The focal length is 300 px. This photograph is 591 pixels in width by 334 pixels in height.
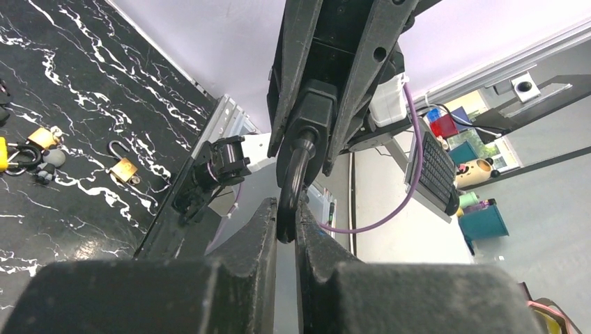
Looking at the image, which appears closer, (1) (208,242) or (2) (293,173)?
(2) (293,173)

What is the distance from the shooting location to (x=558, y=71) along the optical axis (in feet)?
8.558

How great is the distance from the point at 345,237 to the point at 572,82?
2.291m

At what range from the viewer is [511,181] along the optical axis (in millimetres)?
2519

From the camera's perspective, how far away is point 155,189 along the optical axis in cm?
56.9

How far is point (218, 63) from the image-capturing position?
775 mm

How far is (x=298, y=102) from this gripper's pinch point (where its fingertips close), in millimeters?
67

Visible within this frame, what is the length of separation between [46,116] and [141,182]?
0.572 feet

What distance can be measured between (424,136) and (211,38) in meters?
0.577

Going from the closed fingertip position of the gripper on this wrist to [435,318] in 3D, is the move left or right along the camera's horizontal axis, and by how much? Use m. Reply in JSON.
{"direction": "right", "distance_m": 0.017}

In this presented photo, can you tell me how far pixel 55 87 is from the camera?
1.610 ft

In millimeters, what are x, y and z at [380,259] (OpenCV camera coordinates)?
(778, 765, 2571)

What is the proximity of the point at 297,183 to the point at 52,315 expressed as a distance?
0.111m

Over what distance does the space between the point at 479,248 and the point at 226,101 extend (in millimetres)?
2394

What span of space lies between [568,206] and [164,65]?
2819mm

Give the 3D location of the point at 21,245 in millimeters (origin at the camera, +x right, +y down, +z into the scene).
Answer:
(-349, 99, 386)

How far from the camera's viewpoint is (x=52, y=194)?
1.421 ft

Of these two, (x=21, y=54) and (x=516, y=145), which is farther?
(x=516, y=145)

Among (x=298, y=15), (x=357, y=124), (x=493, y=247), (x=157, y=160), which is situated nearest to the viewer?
(x=298, y=15)

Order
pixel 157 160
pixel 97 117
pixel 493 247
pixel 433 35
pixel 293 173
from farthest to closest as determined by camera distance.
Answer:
pixel 493 247 → pixel 433 35 → pixel 157 160 → pixel 97 117 → pixel 293 173

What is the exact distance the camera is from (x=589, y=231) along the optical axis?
79.74 inches

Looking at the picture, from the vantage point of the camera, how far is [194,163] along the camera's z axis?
67.0 cm

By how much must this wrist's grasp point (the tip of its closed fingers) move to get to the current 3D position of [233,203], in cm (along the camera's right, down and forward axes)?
(-13.4, 6.3, 57.2)

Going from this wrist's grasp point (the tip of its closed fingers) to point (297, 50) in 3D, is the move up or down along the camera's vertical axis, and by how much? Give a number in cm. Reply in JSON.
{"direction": "up", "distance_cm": 9.1}

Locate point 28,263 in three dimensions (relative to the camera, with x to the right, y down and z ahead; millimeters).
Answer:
(-339, 121, 385)

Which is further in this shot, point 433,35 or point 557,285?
point 557,285

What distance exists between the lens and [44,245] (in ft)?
1.325
